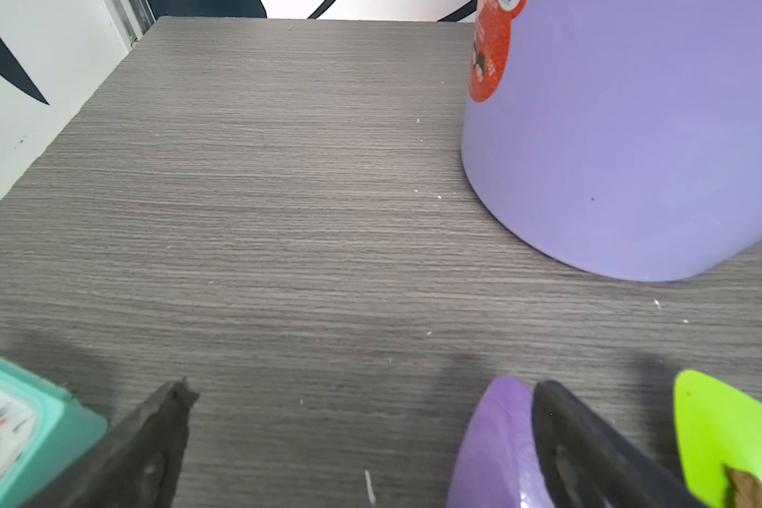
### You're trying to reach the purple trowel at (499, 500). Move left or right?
Right

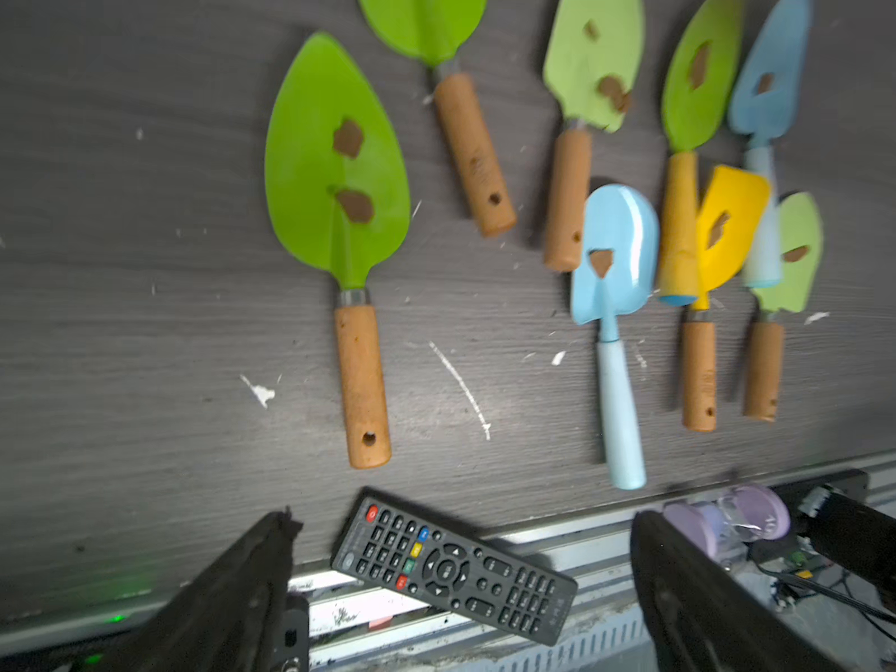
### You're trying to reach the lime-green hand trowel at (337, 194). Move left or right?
Left

